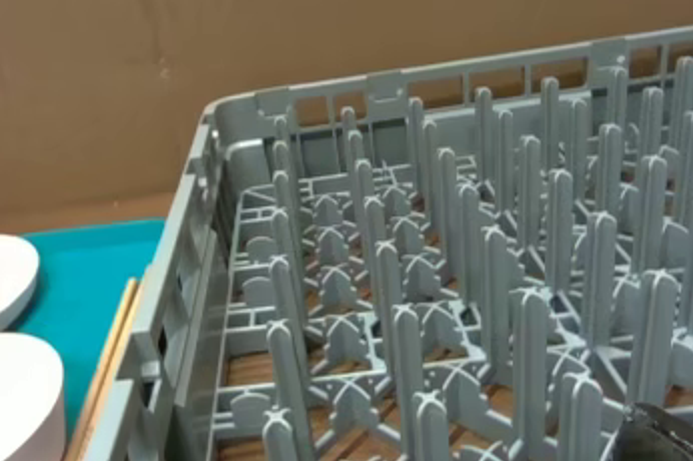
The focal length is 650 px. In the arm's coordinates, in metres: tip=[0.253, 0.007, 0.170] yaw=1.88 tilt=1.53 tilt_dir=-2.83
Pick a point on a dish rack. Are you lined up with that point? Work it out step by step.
Dish rack: pixel (567, 339)
Going straight down, the gripper lands: below the image
Gap right in the image ~ 0.119 m
Gap up in the image ~ 0.207 m
Image right, in the arm's axes = (cos(yaw), sin(yaw)) = (cos(1.88), sin(1.88)) = (-0.304, 0.953)
Image up, in the arm's axes = (-sin(yaw), cos(yaw)) = (-0.953, -0.304)
Move = gap right * image right + gap up * image up = 0.119 * (-0.304, 0.953) + 0.207 * (-0.953, -0.304) = (-0.233, 0.050) m
Target = tip + move = (0.253, 0.007) + (-0.233, 0.050) = (0.020, 0.057) m
Length of the move = sqrt((-0.233)**2 + 0.050**2) = 0.238 m
Lined up (within 0.02 m)? 0.238 >= 0.02, so no
